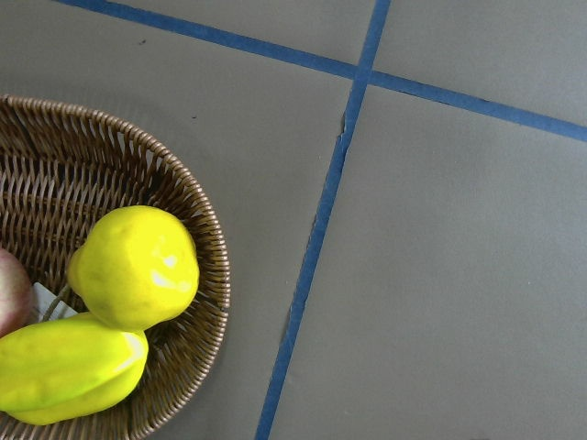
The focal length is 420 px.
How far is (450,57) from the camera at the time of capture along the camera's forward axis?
30.1 cm

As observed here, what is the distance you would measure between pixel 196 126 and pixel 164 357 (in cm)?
16.8

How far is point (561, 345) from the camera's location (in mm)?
312

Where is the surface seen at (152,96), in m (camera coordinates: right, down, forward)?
(-0.103, -0.089, 0.308)

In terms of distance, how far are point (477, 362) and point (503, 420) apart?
4.9 cm

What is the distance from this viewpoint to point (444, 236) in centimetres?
30.9

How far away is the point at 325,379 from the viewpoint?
0.32 metres

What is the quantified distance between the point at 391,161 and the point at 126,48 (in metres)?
0.21

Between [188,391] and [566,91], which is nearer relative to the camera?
[188,391]

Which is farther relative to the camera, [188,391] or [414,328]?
[414,328]

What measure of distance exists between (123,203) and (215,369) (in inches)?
5.53

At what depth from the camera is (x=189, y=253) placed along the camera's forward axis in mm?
267

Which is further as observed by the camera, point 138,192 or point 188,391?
point 138,192

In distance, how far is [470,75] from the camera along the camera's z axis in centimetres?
30.2

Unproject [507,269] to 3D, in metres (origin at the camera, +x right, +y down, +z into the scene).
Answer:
(0.156, 0.038, 0.310)

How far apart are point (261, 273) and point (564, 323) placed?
0.23 metres

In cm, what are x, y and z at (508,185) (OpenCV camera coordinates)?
(15.4, -2.4, 30.6)

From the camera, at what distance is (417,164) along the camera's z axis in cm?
30.6

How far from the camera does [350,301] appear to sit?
31.4 cm

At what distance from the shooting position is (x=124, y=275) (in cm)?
23.7

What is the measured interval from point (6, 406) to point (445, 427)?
0.967 feet
